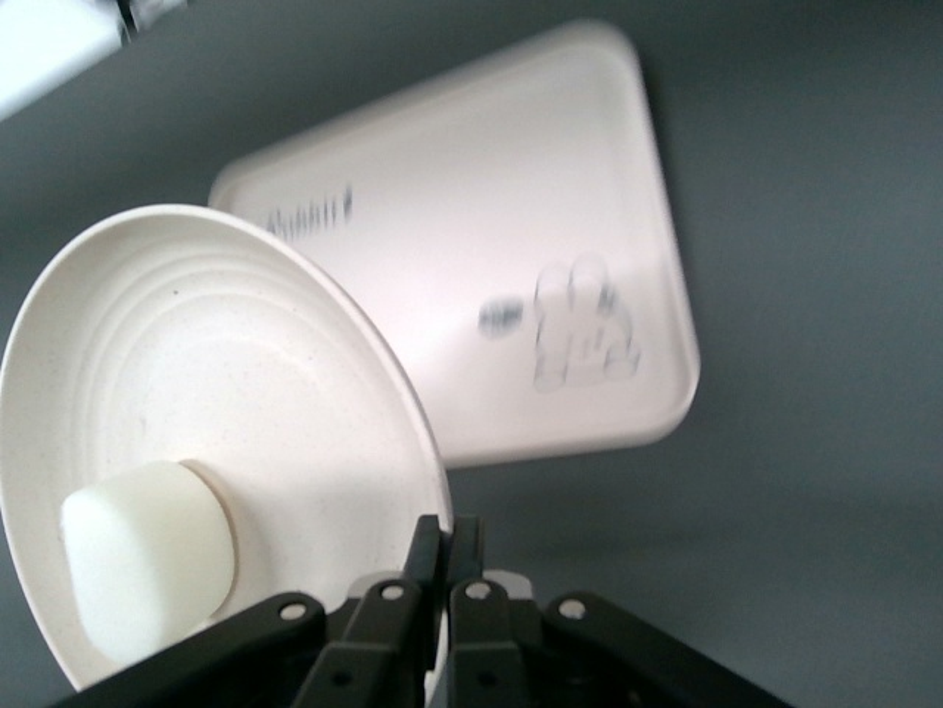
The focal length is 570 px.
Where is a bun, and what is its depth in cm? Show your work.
Pixel: (148, 556)
Edge pixels: (72, 589), (228, 527)
Size in the image = sqrt((228 - 72)**2 + (589 - 527)**2) = 168 px
Physical size ~ 5.1 cm
Distance from the camera = focal length * physical size / size in the image = 570 * 5.1 / 168 = 17.3 cm
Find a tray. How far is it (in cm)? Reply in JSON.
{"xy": [486, 267], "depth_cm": 33.9}
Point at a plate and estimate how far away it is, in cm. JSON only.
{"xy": [310, 398], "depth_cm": 17.5}
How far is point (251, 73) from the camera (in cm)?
40.2
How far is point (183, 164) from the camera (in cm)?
42.9
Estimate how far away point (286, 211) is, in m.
0.391
